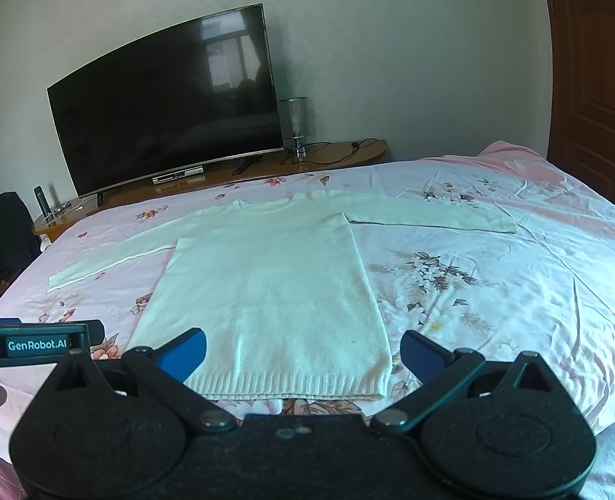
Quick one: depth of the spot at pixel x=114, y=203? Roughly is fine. Roughly 1.28 m from the viewpoint.
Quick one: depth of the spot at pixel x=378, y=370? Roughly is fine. Roughly 0.31 m from the viewpoint.
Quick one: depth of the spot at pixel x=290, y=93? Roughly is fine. Roughly 1.38 m from the viewpoint.
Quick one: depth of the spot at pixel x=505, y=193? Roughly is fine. Roughly 0.66 m from the viewpoint.
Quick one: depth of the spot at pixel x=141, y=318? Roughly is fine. Roughly 0.43 m from the viewpoint.
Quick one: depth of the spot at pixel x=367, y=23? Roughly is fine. Roughly 1.18 m from the viewpoint.
